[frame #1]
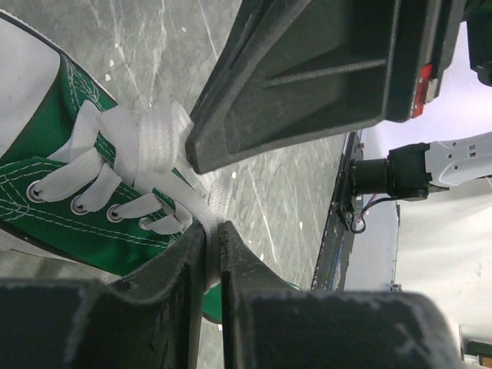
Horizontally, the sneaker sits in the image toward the left.
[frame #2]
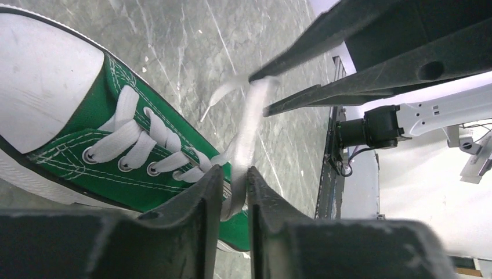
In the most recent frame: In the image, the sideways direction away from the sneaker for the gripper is right.
